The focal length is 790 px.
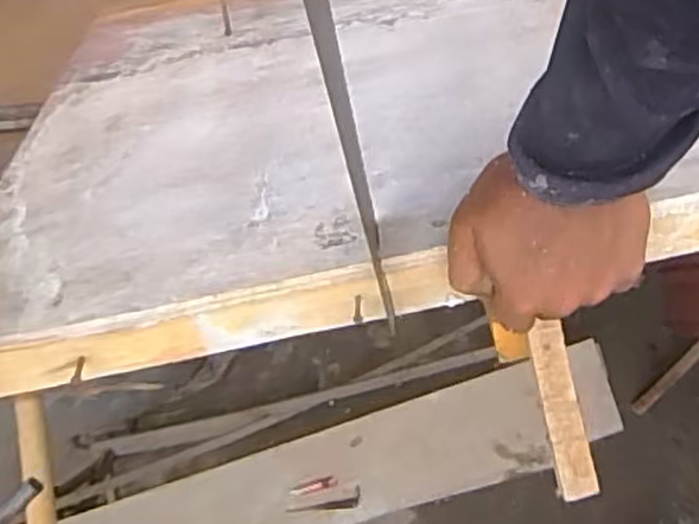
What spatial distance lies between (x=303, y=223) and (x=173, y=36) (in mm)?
335

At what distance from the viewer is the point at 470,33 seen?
0.631 m

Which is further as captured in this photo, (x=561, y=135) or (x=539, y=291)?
(x=539, y=291)

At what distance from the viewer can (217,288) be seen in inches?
18.60

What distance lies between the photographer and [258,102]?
0.613 m

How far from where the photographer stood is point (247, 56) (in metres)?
0.676

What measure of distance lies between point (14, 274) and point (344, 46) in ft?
0.993

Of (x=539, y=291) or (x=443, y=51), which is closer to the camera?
(x=539, y=291)

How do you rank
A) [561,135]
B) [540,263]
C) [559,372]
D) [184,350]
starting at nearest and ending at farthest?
[561,135] < [540,263] < [184,350] < [559,372]

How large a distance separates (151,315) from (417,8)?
0.362 meters

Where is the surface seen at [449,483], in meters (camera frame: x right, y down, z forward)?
(0.313, 0.650, 2.415)

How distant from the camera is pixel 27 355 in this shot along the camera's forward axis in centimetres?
49.9

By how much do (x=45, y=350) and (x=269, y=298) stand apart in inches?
5.02

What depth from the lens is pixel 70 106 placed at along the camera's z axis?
68.3 centimetres

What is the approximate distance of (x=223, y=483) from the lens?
2596 mm

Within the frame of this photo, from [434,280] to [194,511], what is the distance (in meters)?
2.320

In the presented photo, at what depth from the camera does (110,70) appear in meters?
0.715

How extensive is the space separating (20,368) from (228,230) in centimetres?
13.5

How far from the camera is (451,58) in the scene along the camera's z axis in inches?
23.78

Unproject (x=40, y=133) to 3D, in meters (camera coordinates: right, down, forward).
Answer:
(-0.229, -0.103, 0.657)

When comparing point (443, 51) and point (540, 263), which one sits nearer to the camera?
point (540, 263)

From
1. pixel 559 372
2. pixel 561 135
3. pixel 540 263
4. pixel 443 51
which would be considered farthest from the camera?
pixel 559 372

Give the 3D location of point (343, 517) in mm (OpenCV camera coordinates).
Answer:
(7, 739, 2460)
